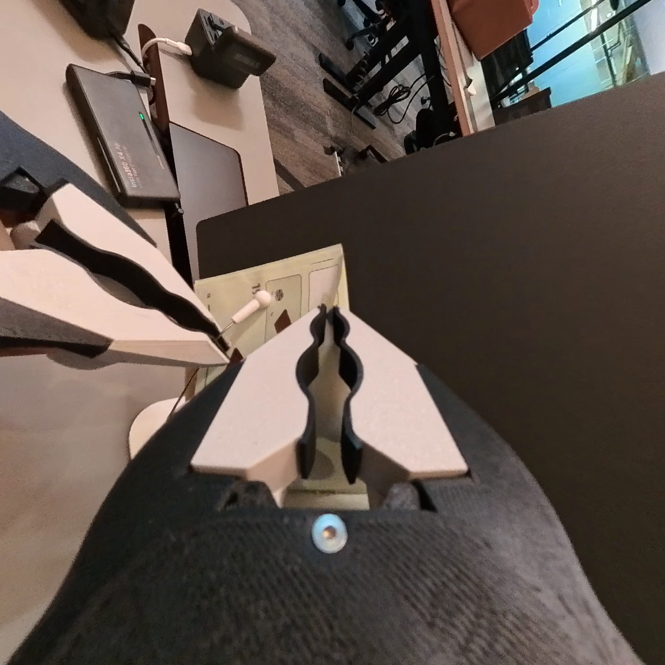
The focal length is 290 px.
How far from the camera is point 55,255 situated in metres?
0.107

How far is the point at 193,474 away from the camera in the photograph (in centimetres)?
6.3

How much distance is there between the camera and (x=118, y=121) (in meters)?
0.289

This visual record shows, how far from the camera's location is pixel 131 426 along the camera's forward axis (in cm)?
26.9

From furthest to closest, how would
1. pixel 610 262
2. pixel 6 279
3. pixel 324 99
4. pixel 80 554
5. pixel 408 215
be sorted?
pixel 324 99 → pixel 408 215 → pixel 610 262 → pixel 6 279 → pixel 80 554

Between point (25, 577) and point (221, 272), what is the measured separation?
0.263m

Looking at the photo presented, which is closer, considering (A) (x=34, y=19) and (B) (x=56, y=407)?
(B) (x=56, y=407)

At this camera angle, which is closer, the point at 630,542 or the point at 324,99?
the point at 630,542

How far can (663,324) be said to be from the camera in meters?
0.111

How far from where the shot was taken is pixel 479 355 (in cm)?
13.1

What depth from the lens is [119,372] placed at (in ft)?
0.888

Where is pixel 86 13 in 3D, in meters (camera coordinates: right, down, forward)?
(-0.246, -0.318, 0.287)

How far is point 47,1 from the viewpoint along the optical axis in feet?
0.922

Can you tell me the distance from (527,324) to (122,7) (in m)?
0.475

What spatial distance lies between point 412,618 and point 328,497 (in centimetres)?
11.3

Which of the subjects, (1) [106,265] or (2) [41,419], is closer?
(1) [106,265]

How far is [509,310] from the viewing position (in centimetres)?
12.9

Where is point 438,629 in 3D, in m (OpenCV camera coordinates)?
(0.015, 0.041, 0.040)

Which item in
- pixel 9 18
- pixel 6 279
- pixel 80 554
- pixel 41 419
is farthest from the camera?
pixel 9 18

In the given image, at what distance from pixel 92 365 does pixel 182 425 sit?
0.102 meters

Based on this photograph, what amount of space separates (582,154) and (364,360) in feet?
0.442

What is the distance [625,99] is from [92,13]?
45.4 cm

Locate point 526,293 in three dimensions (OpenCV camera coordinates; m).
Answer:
(0.085, -0.018, 0.127)
